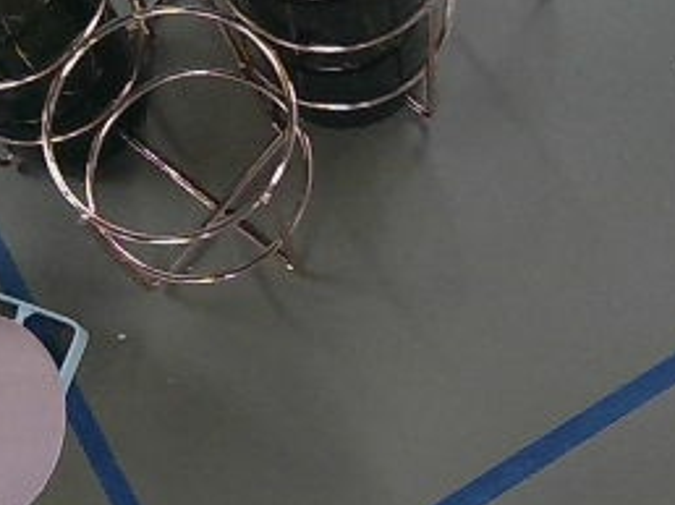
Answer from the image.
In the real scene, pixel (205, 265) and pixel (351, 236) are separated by 5.8 centimetres, point to point.
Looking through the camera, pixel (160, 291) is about 46.9 centimetres away.
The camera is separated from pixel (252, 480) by 44.8 centimetres.
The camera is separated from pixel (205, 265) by 47.1 centimetres.
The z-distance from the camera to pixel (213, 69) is 49.2 centimetres.
